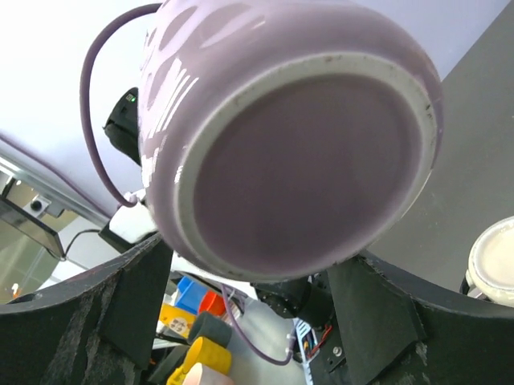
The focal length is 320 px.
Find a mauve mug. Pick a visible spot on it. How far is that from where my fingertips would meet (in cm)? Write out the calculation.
Where the fingertips would meet: at (249, 237), depth ≈ 14.9 cm
Mauve mug: at (291, 112), depth ≈ 7.0 cm
Forward = object depth − fingertip depth = 7.0 − 14.9 = -7.9 cm
Right of the fingertips ≈ 1.2 cm
Down from the fingertips ≈ -3.9 cm
Total distance = √(forward² + right² + down²) = √((-7.9)² + 1.2² + (-3.9)²) = 8.9 cm
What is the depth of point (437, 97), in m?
0.07
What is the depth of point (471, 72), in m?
0.60
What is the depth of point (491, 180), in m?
0.42
